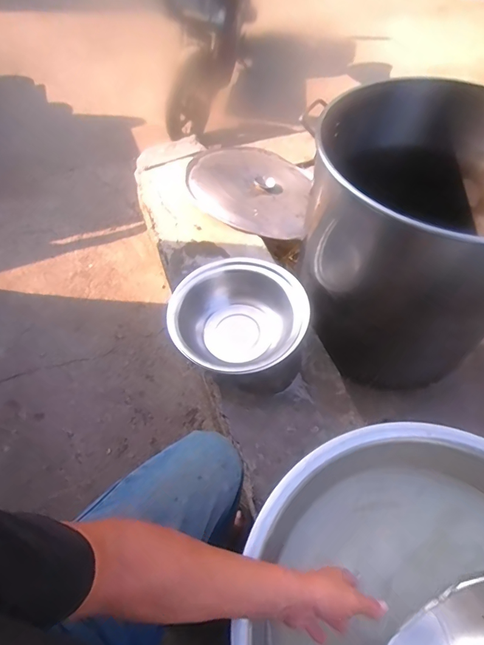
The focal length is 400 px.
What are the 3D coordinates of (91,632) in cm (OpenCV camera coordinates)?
(-16.0, 33.0, 42.3)

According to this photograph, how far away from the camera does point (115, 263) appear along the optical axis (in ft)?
4.66

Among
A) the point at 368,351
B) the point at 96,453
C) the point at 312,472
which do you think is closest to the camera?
the point at 312,472

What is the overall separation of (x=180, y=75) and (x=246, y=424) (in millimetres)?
1377

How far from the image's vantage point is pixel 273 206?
1.12 meters

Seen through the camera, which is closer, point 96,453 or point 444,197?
point 444,197

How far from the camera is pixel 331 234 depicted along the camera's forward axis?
0.77 m

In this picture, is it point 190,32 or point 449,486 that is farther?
point 190,32

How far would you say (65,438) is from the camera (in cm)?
103.2

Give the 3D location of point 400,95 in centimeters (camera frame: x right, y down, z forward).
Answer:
(29.1, -41.7, 73.1)

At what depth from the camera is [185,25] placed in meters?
1.48

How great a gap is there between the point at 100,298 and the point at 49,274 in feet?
0.68

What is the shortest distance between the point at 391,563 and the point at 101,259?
1253 millimetres

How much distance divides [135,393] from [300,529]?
25.81 inches

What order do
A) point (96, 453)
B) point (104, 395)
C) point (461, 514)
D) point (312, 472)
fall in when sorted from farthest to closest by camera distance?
point (104, 395), point (96, 453), point (461, 514), point (312, 472)

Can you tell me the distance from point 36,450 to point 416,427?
91.6 cm

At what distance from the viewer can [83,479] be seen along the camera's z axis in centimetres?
98.4

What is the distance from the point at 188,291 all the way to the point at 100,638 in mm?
586

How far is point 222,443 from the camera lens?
568mm

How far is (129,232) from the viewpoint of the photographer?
153.6 cm

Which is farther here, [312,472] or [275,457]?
[275,457]

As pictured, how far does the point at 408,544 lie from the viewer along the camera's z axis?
0.63 meters

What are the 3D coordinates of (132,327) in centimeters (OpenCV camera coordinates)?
(-34.2, 1.6, 124.7)
